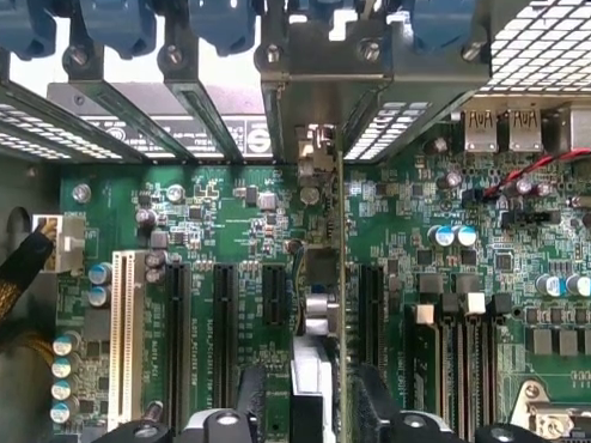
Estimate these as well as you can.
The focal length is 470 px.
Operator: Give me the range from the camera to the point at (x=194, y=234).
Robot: The camera sees the point at (x=194, y=234) at a depth of 20.5 centimetres.
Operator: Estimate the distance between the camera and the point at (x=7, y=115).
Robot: Seen from the camera, the point at (x=7, y=115) lies at a depth of 12.1 centimetres.
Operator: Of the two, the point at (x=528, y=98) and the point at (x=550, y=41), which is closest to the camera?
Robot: Of the point at (x=550, y=41) and the point at (x=528, y=98), the one nearer the lens is the point at (x=550, y=41).
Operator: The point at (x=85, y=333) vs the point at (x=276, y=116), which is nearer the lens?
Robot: In the comparison between the point at (x=85, y=333) and the point at (x=276, y=116), the closer to the camera is the point at (x=276, y=116).
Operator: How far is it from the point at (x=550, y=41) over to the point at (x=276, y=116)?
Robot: distance from the point at (x=550, y=41) to the point at (x=276, y=116) is roughly 7.7 centimetres
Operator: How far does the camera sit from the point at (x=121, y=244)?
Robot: The distance between the lens and the point at (x=121, y=244) is 20.4 centimetres.
